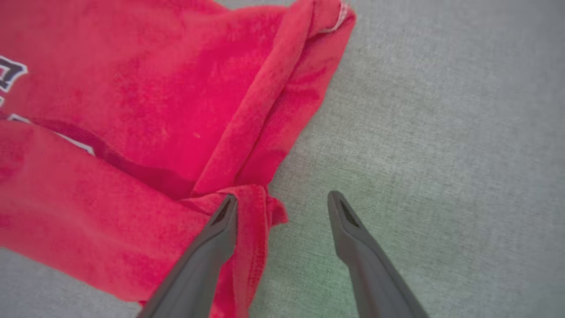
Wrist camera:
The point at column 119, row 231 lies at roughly 11.3 centimetres from the camera.
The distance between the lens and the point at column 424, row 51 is 14.8 centimetres.
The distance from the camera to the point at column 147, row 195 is 11.3 centimetres.
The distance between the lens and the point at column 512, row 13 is 16.0 centimetres.
